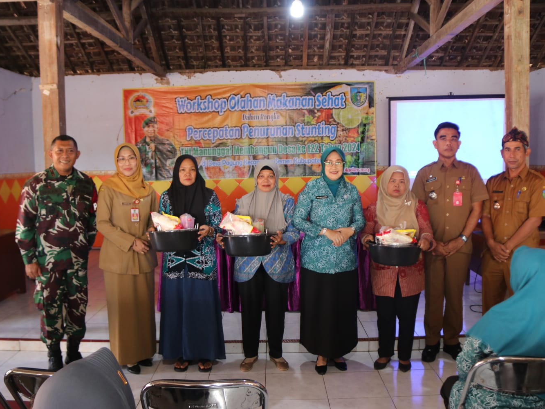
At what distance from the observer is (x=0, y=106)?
20.2 ft

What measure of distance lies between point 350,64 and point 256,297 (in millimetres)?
4821

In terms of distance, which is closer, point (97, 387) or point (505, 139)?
point (97, 387)

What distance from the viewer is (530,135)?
6.60 m

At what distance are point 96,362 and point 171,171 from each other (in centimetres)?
551

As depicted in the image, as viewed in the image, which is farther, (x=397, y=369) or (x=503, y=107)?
(x=503, y=107)

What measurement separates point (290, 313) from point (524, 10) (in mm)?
2998

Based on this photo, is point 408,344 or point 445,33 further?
point 445,33

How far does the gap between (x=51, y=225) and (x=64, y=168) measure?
370 millimetres

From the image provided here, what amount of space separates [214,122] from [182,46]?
3.89 feet

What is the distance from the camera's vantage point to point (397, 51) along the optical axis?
6.38 meters

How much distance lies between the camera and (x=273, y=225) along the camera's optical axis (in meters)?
2.77

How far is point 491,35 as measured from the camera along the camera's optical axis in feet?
20.1

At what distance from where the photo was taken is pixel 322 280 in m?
2.70

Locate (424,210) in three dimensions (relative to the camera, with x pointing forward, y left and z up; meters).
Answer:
(2.80, -0.99, -0.04)

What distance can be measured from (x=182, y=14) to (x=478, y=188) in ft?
15.0

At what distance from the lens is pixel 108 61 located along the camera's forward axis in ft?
21.3

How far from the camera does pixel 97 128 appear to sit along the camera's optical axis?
6724 mm

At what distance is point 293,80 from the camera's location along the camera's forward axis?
259 inches

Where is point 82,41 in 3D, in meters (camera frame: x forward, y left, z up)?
(6.10, 2.71, 2.33)

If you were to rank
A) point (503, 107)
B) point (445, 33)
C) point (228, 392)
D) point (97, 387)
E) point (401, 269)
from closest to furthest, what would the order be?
point (97, 387)
point (228, 392)
point (401, 269)
point (445, 33)
point (503, 107)

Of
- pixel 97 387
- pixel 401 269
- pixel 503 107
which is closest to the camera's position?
pixel 97 387

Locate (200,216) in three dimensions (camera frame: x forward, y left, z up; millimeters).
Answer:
(2748, 465, -77)
